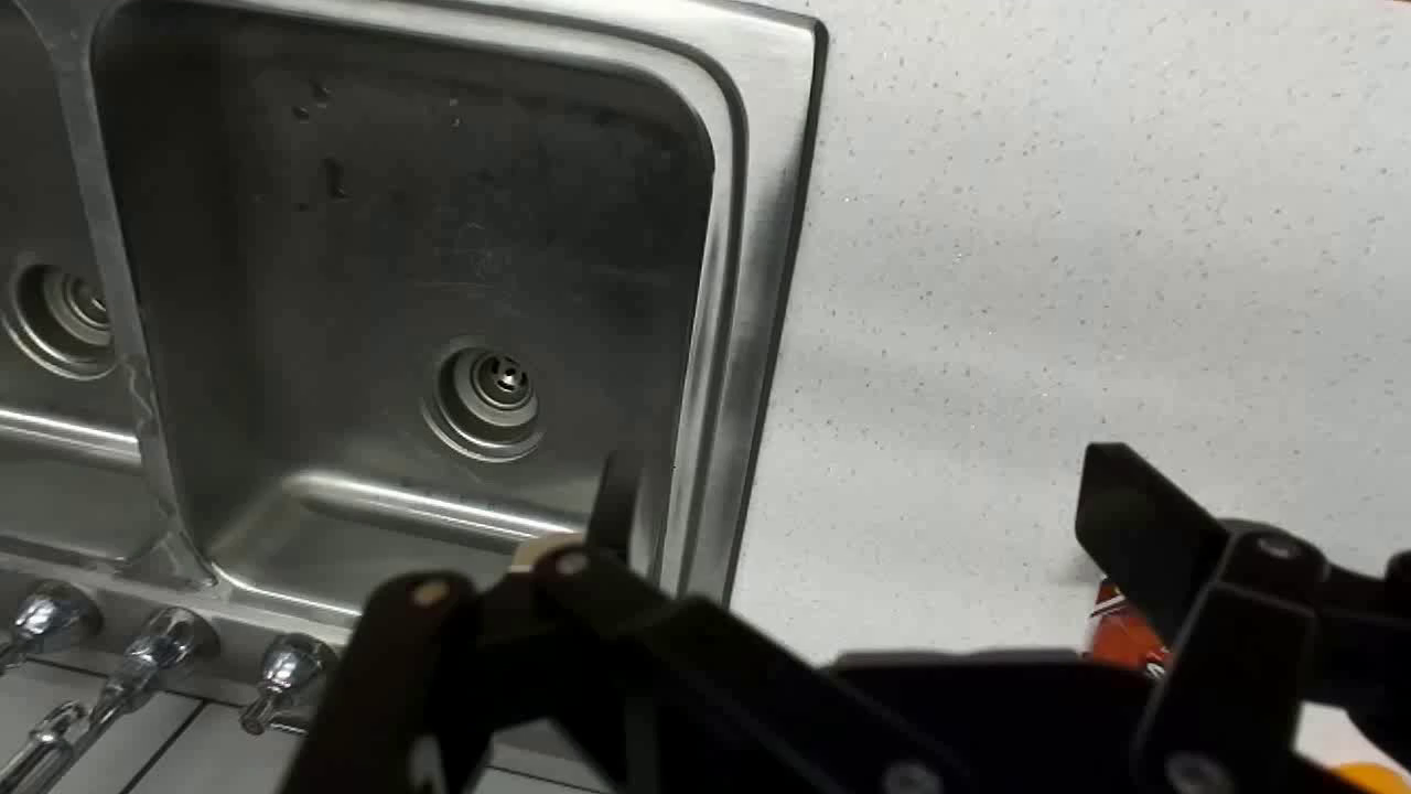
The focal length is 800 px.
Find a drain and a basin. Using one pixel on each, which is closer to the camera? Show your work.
Drain: at (56, 318), depth: about 71.9 cm
Basin: at (399, 227), depth: about 60.3 cm
Comparison: 60.3 < 71.9
Answer: basin
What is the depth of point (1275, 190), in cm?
38.5
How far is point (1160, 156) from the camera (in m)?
0.386
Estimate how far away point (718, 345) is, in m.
0.463
